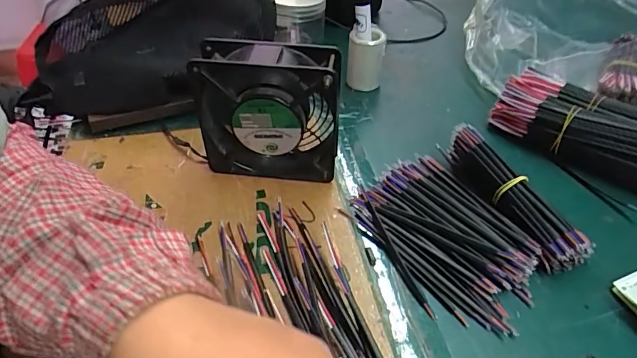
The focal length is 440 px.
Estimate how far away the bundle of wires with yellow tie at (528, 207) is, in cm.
38.2
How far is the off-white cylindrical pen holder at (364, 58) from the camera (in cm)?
52.1
